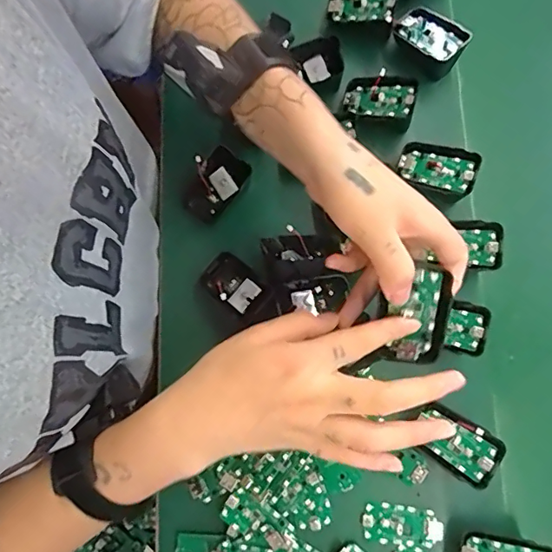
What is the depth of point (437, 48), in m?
0.462
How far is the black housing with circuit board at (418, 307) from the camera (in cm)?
32.0
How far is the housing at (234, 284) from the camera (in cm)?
44.0
